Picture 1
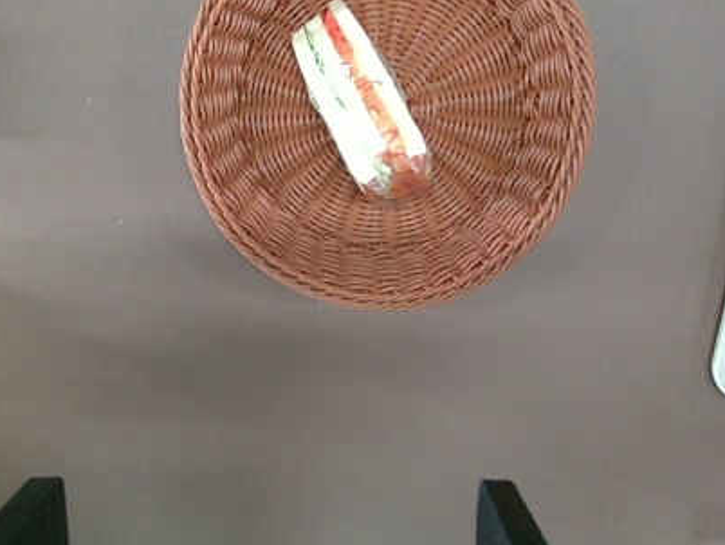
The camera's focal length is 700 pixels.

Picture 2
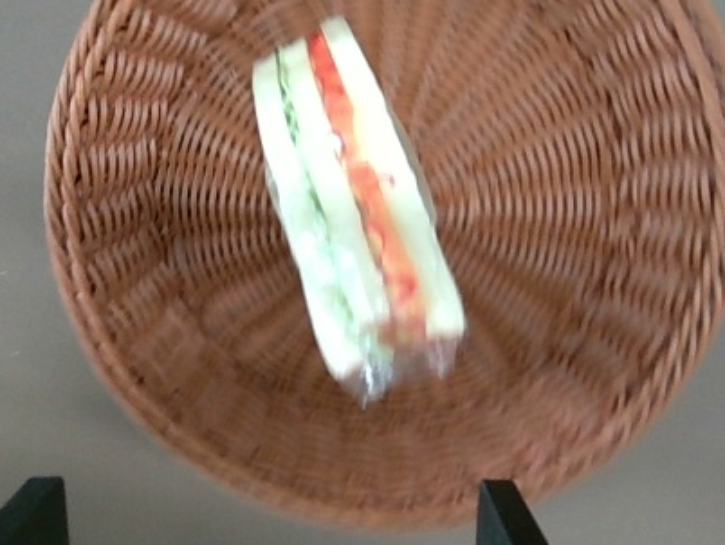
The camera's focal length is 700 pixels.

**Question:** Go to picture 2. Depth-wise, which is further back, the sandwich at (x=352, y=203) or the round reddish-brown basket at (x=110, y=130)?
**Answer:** round reddish-brown basket

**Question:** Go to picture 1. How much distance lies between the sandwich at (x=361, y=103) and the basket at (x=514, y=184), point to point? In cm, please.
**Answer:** 15.7

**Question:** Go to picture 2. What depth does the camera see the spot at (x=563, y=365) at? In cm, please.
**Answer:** 33.9

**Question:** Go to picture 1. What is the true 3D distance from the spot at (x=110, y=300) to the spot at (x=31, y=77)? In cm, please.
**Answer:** 19.1

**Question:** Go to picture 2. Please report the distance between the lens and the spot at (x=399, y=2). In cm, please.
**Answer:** 31.1

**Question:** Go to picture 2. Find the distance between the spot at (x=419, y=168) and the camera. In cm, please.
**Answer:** 32.8

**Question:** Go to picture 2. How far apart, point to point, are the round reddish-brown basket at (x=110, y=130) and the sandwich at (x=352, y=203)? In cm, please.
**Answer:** 12.4

